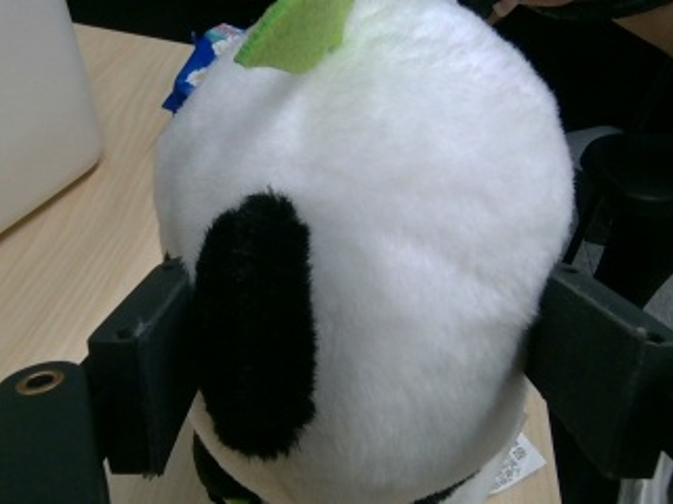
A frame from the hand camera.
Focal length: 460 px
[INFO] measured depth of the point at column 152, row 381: 3 inches
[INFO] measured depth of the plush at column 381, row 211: 3 inches
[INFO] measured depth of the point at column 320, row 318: 3 inches
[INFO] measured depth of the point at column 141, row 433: 3 inches
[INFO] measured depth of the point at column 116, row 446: 3 inches
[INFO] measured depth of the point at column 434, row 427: 3 inches
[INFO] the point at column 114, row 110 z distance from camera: 16 inches
